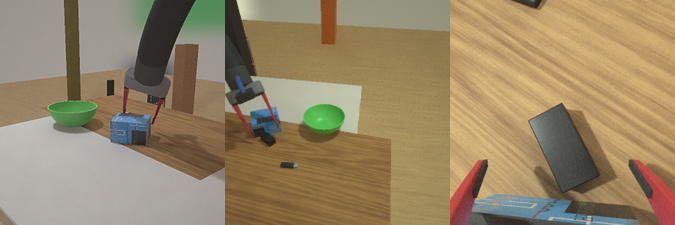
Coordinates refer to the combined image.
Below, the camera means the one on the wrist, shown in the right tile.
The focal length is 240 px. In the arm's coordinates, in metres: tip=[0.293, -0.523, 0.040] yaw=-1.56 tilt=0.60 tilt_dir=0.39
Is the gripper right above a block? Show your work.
Block: at (563, 148)
Spot straight below the gripper: (561, 162)
Error right in the picture ≈ 0.002 m
Error up in the picture ≈ 0.009 m
Picture right, in the arm's axes = (cos(yaw), sin(yaw)) = (cos(-1.56), sin(-1.56)) = (0.011, -1.000)
Picture up, in the arm's axes = (-sin(yaw), cos(yaw)) = (1.000, 0.011)
Move = error right · picture right + error up · picture up = 0.002 · (0.011, -1.000) + 0.009 · (1.000, 0.011) = (0.009, -0.002) m
Target = tip + move = (0.293, -0.523) + (0.009, -0.002) = (0.302, -0.525) m
Length of the move = √(0.009² + (-0.002)²) = 0.009 m
Lined up (within 0.02 m)? 0.009 < 0.02, so yes
